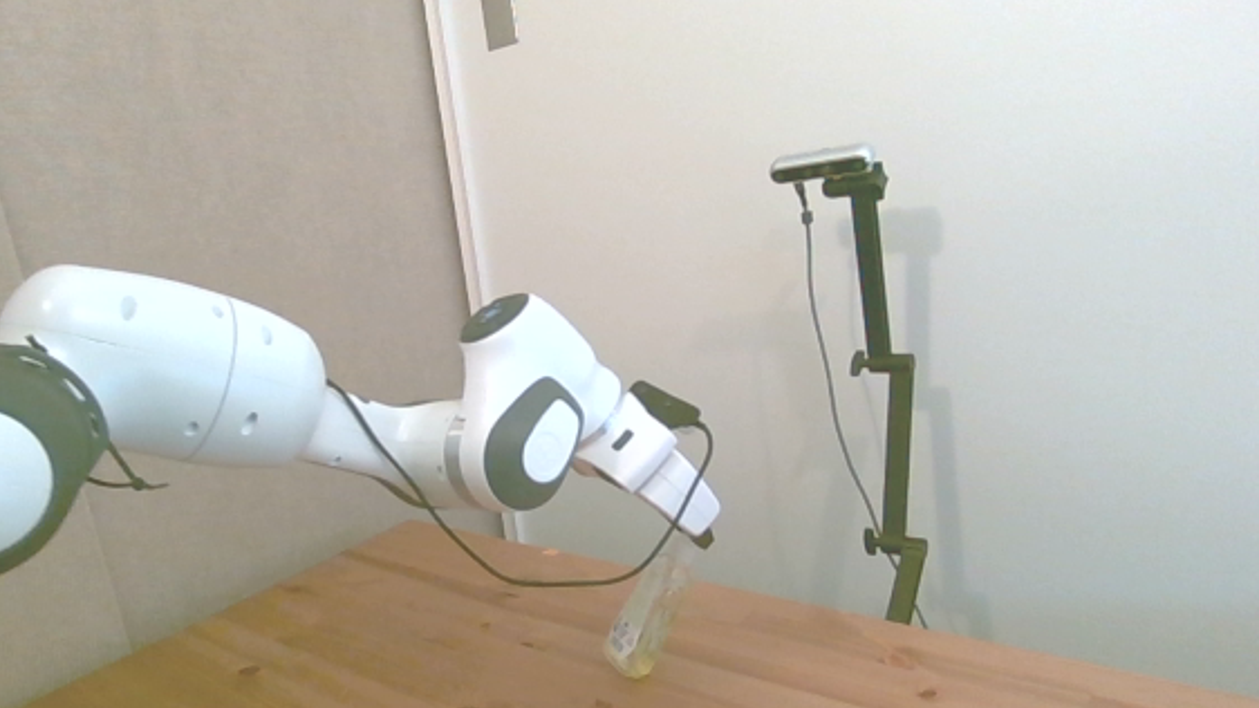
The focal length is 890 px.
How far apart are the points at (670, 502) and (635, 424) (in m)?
0.074
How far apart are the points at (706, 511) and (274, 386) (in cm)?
39.4
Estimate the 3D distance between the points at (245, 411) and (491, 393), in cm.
21.8
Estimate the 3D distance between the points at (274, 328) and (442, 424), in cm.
20.5
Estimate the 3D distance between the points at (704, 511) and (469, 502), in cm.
20.4
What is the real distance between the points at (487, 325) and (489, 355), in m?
0.024
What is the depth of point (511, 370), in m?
0.709
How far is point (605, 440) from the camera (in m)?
0.774
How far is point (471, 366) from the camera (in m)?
0.724
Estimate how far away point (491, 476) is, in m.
0.688
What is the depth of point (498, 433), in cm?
68.5
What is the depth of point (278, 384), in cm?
54.8
